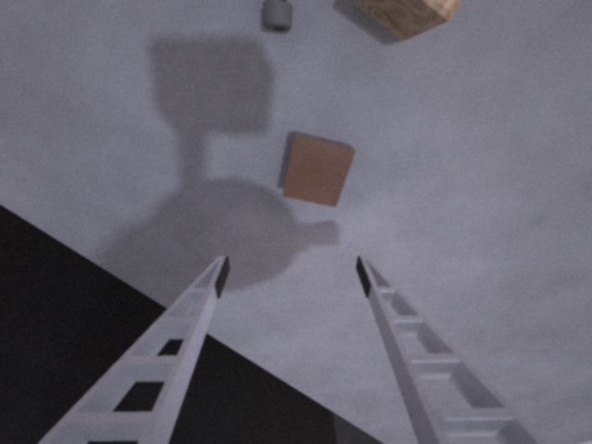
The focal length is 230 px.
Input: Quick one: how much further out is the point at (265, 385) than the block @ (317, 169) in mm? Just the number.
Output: 373
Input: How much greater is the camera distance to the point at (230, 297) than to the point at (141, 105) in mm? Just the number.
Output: 69
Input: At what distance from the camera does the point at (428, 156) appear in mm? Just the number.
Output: 133
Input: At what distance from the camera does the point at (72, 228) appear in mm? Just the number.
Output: 152
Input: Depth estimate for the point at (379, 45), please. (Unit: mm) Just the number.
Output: 107
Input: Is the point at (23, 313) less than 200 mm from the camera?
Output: Nope
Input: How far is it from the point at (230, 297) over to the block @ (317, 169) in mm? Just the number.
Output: 128
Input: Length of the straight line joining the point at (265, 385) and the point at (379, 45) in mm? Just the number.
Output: 588
